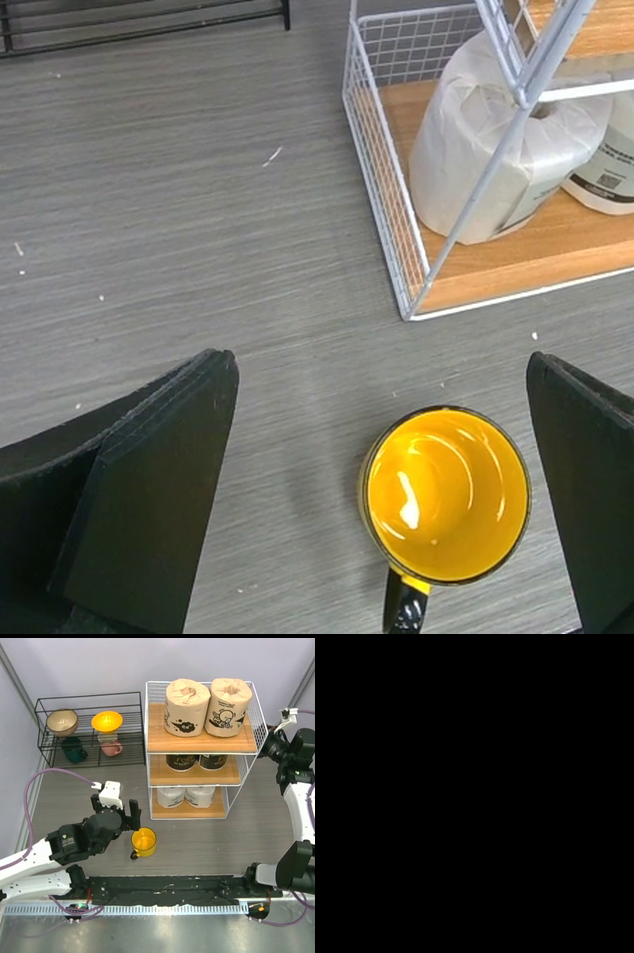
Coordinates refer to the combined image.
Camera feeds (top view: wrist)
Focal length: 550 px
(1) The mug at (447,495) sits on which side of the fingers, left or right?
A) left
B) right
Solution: B
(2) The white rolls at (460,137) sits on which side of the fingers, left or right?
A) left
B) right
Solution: B
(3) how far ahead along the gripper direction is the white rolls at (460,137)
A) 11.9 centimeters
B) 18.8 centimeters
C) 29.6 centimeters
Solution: B
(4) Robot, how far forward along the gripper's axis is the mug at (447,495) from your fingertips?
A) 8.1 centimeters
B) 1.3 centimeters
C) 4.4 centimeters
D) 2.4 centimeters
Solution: C
